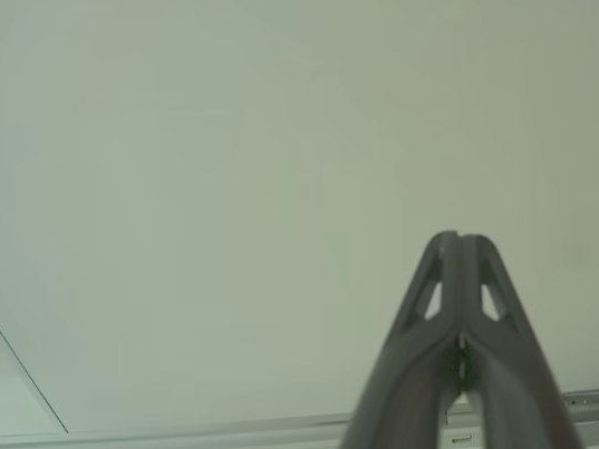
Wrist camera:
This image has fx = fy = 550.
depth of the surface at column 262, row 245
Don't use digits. Ninety-three centimetres
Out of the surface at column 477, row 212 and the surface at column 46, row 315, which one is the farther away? The surface at column 46, row 315
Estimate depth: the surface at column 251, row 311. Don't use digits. One hundred one centimetres
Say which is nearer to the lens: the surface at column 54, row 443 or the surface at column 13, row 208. The surface at column 13, row 208
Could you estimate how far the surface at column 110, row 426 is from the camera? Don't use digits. One hundred twenty-four centimetres
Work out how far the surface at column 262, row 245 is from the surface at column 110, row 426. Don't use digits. Fifty-seven centimetres
